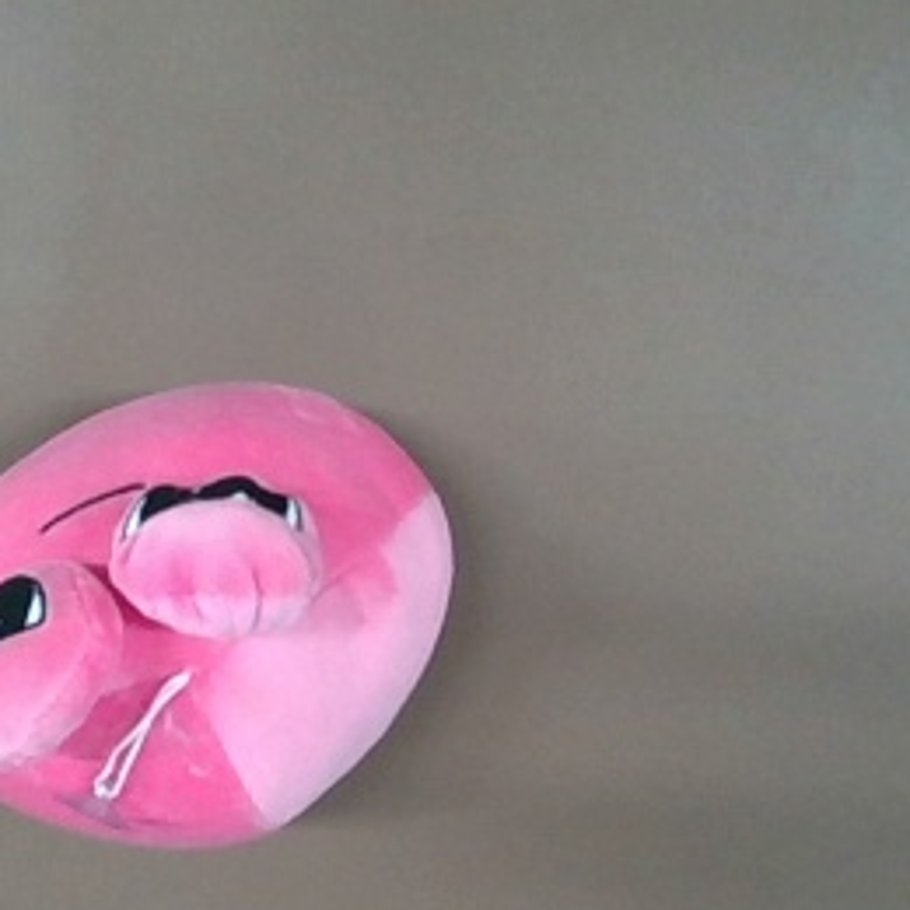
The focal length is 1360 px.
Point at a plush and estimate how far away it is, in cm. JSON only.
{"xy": [183, 614], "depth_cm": 35.6}
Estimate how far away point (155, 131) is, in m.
0.505
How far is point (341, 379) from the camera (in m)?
0.522
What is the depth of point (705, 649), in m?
0.541
